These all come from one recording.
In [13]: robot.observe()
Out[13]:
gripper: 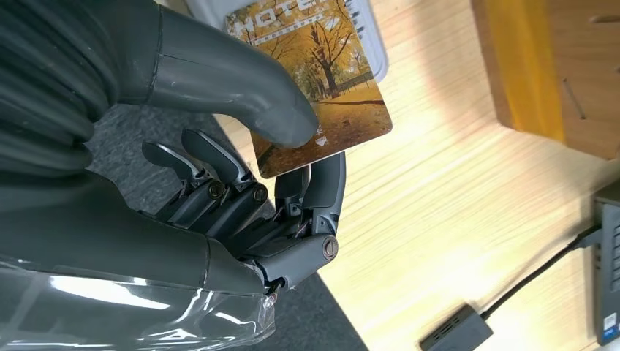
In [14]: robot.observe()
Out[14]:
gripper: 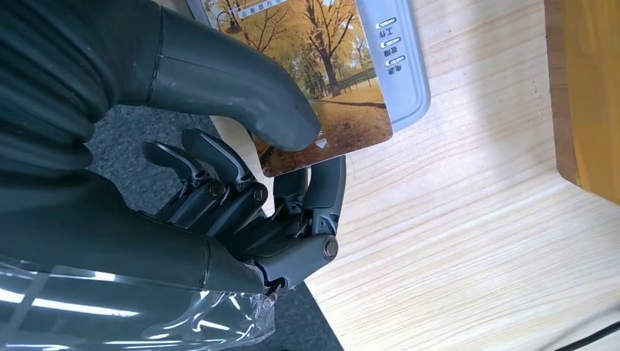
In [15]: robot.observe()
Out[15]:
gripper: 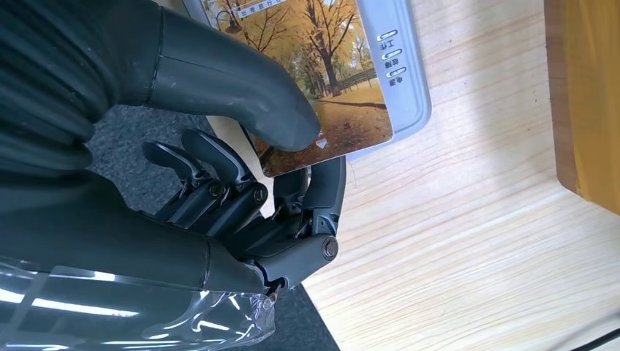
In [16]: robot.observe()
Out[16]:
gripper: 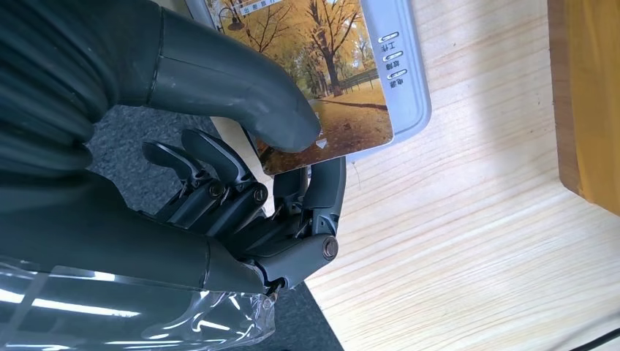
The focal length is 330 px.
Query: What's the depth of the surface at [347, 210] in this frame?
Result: I'd say 248 millimeters.
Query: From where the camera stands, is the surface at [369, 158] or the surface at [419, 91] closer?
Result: Going with the surface at [419, 91].
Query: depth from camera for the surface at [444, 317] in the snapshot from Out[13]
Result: 405 millimeters, roughly.
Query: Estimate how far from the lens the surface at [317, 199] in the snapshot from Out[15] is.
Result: Close to 151 millimeters.
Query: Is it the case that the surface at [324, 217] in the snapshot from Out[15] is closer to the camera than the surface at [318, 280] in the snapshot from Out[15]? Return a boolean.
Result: True
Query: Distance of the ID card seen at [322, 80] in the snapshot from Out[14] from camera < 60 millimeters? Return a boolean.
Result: False
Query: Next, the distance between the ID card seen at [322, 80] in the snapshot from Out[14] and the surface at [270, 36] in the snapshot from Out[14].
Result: Just about 28 millimeters.
